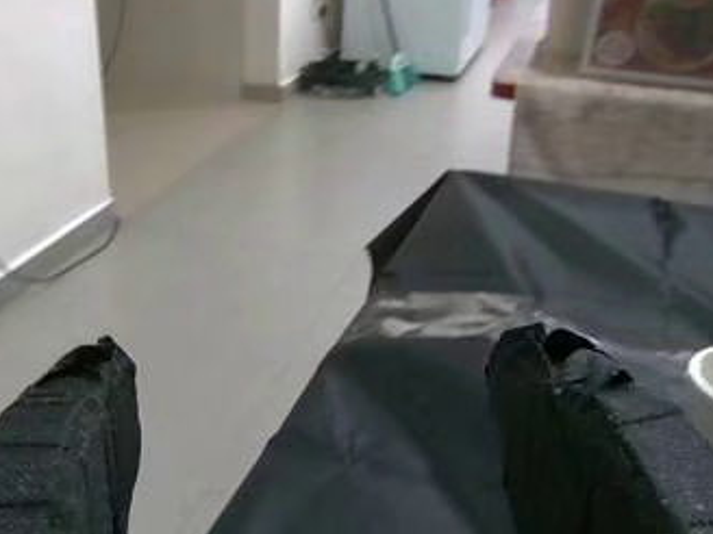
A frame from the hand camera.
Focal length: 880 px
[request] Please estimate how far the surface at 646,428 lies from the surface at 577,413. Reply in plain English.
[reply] The estimated distance from the surface at 577,413 to the surface at 646,428 is 0.6 centimetres.
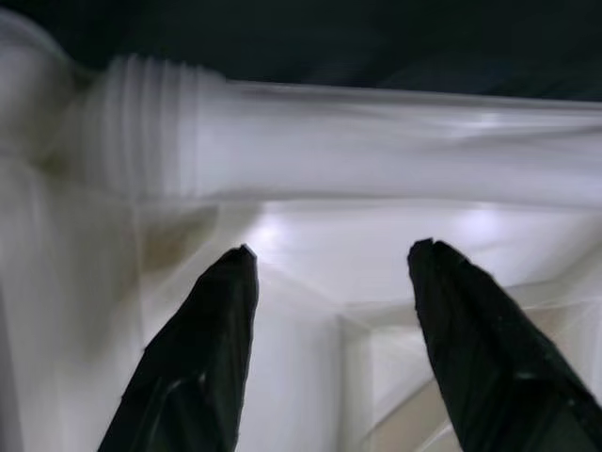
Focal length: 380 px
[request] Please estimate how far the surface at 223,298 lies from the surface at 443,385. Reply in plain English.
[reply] The estimated distance from the surface at 443,385 to the surface at 223,298 is 4.9 centimetres.
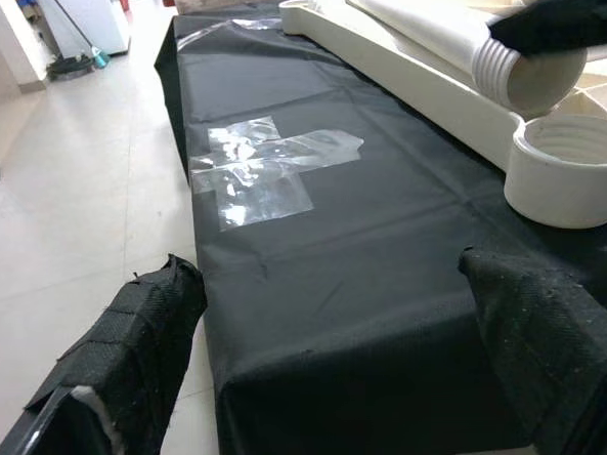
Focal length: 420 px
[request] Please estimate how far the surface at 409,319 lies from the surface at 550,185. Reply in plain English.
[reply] The estimated distance from the surface at 550,185 to the surface at 409,319 is 10.0 centimetres.
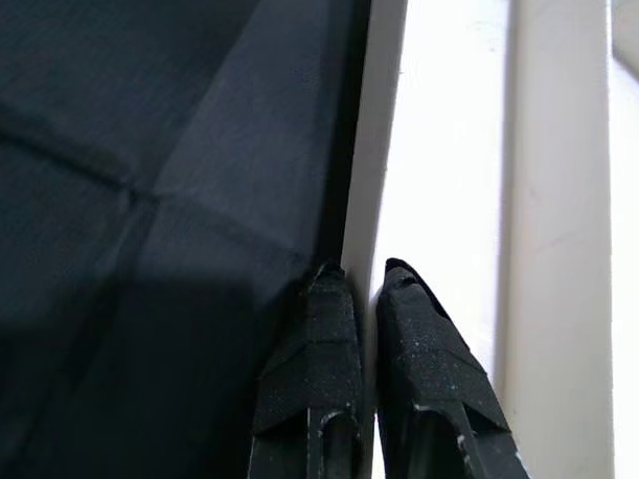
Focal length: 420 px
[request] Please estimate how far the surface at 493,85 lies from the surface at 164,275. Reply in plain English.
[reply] The estimated distance from the surface at 164,275 to the surface at 493,85 is 15.5 centimetres.
